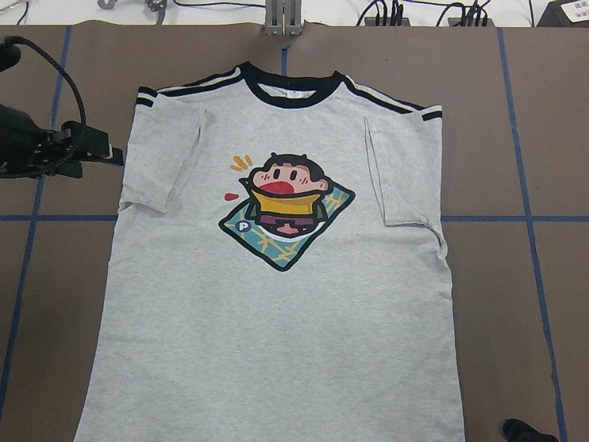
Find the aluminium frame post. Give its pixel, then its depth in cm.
(283, 17), 99.2 cm
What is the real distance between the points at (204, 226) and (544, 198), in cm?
56.1
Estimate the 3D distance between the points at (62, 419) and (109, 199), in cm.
35.1
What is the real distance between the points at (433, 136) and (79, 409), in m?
0.704
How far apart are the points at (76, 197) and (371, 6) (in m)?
0.733
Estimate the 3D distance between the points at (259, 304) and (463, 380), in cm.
32.1
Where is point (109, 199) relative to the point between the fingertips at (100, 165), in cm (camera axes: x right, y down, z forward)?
-5.0, 1.7, 18.0
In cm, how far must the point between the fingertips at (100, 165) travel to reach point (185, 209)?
19.4
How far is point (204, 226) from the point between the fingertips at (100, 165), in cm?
20.5
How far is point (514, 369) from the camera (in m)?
0.820
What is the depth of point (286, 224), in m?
0.891
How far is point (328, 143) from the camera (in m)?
0.949
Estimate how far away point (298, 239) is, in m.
0.881
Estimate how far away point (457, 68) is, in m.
1.018
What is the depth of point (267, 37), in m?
1.026
